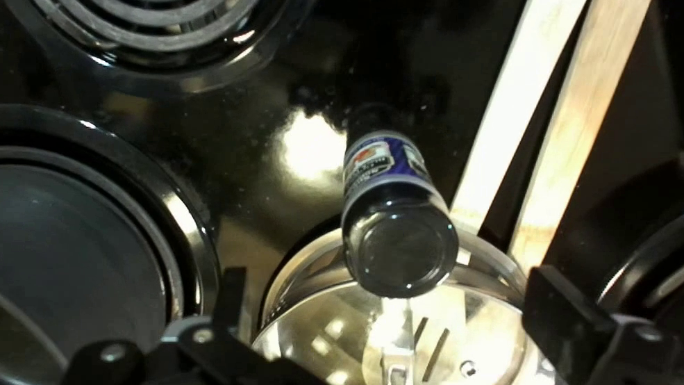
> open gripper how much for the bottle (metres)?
0.039
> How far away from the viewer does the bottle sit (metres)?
0.191
